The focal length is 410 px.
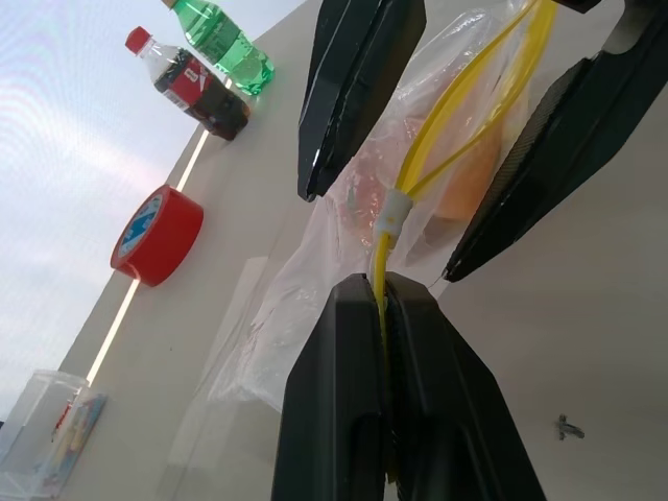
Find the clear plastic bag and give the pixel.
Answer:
(346, 229)

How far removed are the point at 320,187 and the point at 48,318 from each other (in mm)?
801

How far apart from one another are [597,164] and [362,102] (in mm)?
49

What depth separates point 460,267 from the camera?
96 mm

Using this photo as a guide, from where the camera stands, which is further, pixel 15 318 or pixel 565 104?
pixel 15 318

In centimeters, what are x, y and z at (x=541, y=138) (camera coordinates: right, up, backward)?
(4.2, 2.3, -8.3)

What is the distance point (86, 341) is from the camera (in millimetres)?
540

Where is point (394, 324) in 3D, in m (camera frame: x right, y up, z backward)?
(0.011, -0.013, -0.075)

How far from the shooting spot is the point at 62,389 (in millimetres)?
400

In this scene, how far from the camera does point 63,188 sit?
71.6cm

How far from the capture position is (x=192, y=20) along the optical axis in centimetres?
48.3

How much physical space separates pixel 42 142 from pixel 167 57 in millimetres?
351

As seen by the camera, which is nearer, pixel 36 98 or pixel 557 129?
pixel 557 129

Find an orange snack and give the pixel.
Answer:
(463, 189)

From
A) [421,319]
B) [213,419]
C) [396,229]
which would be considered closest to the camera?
[421,319]

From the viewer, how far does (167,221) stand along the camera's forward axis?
1.419ft

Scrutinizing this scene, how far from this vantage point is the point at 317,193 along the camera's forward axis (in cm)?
9.5

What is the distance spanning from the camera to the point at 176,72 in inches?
20.09

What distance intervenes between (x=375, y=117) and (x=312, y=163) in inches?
0.72
